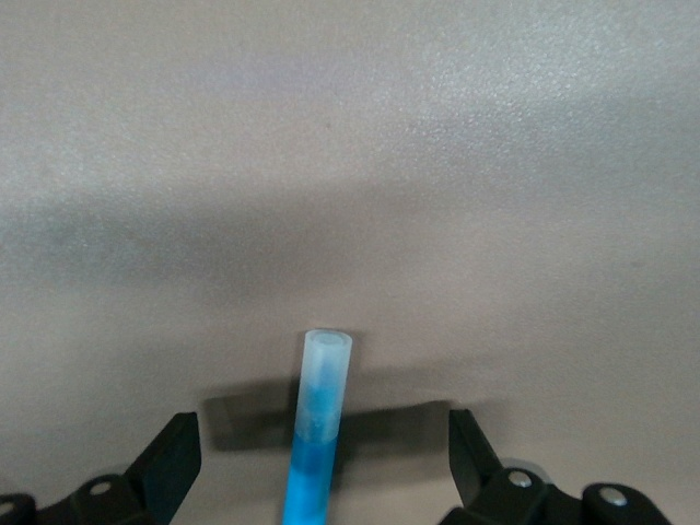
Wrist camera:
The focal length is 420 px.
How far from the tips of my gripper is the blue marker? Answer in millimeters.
25 mm
